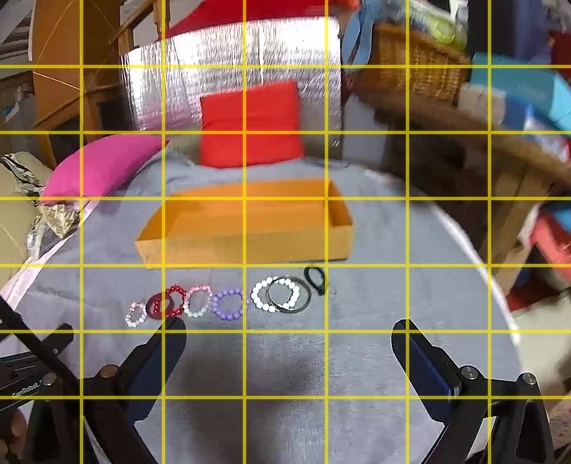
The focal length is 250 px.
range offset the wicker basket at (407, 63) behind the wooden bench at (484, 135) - 21 centimeters
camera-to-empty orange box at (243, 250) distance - 37 centimeters
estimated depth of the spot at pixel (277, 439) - 19 centimeters
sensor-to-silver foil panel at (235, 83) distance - 91 centimeters
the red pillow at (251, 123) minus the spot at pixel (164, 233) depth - 41 centimeters
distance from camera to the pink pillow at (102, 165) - 55 centimeters
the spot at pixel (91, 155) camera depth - 58 centimeters
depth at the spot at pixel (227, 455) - 17 centimeters
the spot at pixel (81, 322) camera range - 30 centimeters
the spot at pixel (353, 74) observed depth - 68 centimeters
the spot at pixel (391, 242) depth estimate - 43 centimeters
